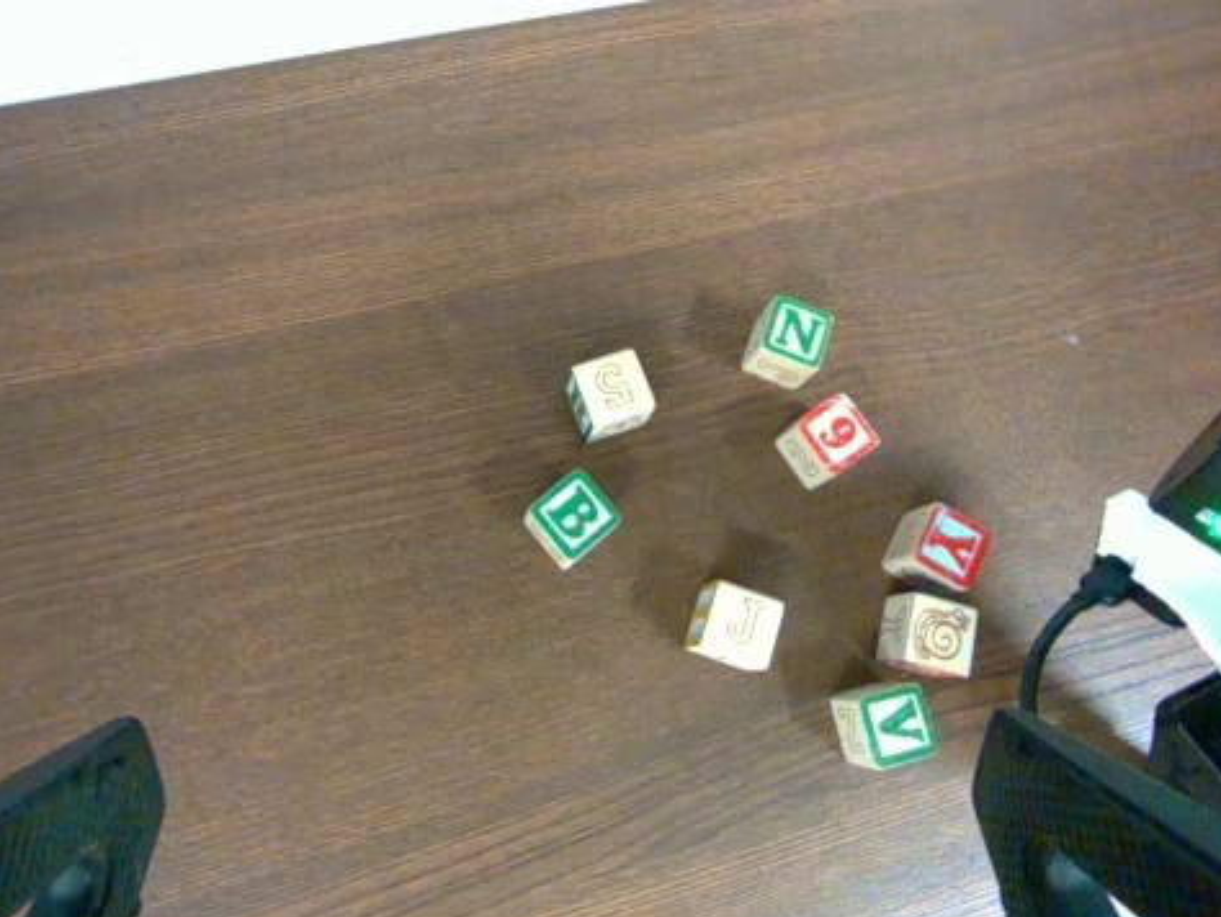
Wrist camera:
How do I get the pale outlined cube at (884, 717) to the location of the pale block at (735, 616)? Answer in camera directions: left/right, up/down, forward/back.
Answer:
left 0.063 meters; up 0.042 meters; forward 0.004 meters
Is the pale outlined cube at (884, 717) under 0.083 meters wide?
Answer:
yes
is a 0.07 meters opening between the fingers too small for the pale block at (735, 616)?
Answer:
no
